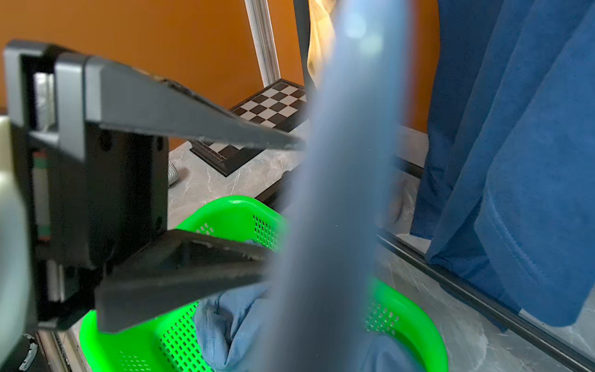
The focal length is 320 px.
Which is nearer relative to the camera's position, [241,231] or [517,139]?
[517,139]

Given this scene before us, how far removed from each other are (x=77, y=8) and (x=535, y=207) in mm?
765

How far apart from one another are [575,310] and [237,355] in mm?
282

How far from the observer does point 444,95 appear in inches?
17.76

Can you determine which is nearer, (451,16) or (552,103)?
(552,103)

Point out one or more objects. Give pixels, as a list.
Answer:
- bare pale blue wire hanger [326,216]

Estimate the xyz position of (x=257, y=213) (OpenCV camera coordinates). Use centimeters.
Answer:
(-5.9, 3.8, 46.8)

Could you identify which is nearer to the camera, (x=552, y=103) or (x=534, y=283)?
(x=552, y=103)

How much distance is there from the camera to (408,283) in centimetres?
44.9

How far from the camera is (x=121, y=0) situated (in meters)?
0.653

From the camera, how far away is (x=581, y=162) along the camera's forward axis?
12.9 cm

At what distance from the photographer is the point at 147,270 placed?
13.3 centimetres

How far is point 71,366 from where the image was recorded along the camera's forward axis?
454 millimetres

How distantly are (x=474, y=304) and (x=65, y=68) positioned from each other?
452 millimetres

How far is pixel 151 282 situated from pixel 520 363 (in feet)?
1.392

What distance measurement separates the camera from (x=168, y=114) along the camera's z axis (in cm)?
11.4

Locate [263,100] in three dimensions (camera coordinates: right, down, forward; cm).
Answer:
(-8.5, -20.0, 81.6)

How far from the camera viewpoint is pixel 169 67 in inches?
30.11
